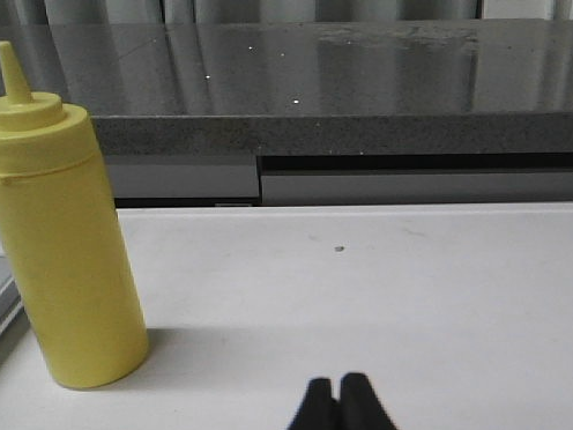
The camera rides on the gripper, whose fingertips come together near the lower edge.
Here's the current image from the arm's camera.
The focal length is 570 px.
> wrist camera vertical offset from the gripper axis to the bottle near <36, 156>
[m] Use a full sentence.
The gripper's vertical error to the bottle near <36, 156>, expressed in its own frame, is 0.022 meters up.
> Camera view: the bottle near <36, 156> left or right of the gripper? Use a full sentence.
To grasp the bottle near <36, 156>, the jaws have to slide left.
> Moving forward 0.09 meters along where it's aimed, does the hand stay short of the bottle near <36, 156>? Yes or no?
yes
